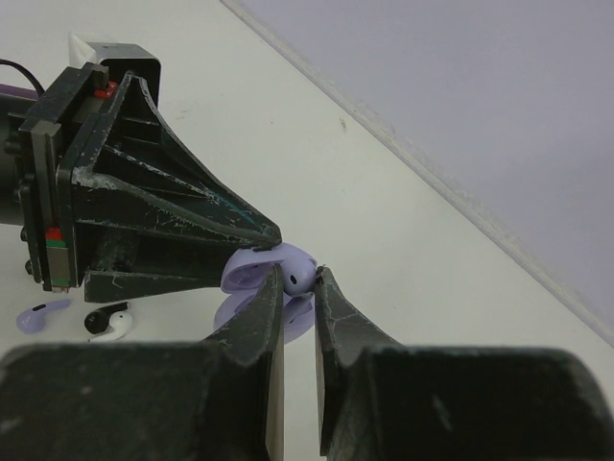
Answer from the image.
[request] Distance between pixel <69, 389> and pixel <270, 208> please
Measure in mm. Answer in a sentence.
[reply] Taking depth into account, pixel <69, 389> and pixel <270, 208> are 376 mm apart.
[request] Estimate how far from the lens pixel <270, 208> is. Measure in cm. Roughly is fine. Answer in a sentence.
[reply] The depth of pixel <270, 208> is 41 cm.
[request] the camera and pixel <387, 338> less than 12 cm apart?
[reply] Yes.
